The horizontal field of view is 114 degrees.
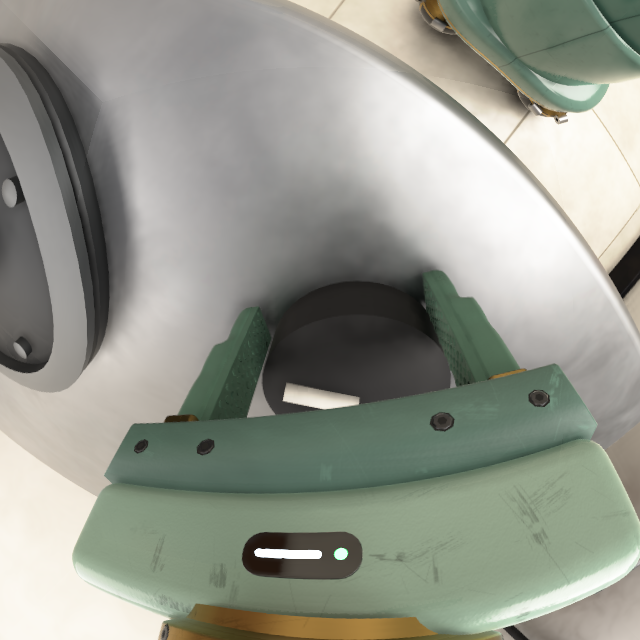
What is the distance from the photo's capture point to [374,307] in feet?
0.42

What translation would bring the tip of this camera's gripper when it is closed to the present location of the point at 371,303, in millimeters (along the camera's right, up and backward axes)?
(10, 1, 23)

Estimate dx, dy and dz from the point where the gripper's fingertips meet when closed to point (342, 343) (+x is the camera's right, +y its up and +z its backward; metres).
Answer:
(-0.002, -0.015, 0.028)

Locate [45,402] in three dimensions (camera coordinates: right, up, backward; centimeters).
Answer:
(-30.2, -9.1, -25.5)

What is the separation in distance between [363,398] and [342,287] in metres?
0.05

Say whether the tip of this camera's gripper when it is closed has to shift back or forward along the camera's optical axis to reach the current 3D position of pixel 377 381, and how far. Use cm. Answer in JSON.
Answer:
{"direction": "back", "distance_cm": 1.8}

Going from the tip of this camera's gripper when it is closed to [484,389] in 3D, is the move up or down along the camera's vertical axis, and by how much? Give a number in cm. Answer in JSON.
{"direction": "down", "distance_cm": 2.0}

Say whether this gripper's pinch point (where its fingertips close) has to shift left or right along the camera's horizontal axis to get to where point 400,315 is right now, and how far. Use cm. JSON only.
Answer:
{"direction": "right", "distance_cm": 2.2}

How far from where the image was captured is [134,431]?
0.245 feet

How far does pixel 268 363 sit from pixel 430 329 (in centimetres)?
7.3

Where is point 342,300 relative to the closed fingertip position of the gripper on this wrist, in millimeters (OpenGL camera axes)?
(-2, 2, 19)

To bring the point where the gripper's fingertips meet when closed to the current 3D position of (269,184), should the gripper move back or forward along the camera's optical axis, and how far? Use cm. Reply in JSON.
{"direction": "back", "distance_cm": 2.7}

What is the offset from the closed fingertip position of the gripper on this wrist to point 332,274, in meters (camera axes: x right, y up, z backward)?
(-0.005, 0.015, 0.005)

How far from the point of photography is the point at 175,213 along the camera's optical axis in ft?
0.44

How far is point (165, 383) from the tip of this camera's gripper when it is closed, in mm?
138

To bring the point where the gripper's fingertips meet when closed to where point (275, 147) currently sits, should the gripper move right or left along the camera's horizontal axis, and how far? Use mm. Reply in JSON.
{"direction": "left", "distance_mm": 29}

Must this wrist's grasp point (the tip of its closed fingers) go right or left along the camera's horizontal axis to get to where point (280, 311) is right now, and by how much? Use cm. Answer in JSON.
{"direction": "left", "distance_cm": 3.1}

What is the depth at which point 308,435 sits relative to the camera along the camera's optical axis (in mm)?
62

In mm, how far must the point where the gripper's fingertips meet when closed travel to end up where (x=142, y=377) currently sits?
154

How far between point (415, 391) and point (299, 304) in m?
0.07
